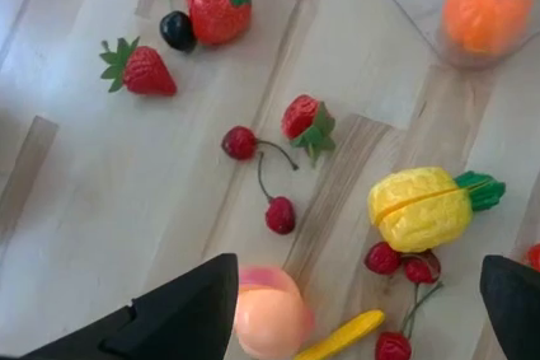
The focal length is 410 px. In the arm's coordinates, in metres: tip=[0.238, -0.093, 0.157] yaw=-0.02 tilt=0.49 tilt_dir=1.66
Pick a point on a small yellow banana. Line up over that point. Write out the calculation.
Small yellow banana: at (338, 341)
Going straight down, the gripper lands at: (354, 263)
Gap right in the picture ≈ -0.011 m
Gap up in the picture ≈ -0.048 m
Picture right, in the arm's axes = (cos(yaw), sin(yaw)) = (cos(-0.02), sin(-0.02)) = (1.000, -0.020)
Picture up, in the arm's axes = (-sin(yaw), cos(yaw)) = (0.020, 1.000)
Move = gap right · picture right + gap up · picture up = -0.011 · (1.000, -0.020) + (-0.048) · (0.020, 1.000) = (-0.012, -0.048) m
Target = tip + move = (0.238, -0.093) + (-0.012, -0.048) = (0.226, -0.141) m
Length of the move = √((-0.012)² + (-0.048)²) = 0.049 m
Lined up already (within 0.02 m)? 0.049 ≥ 0.02, so no
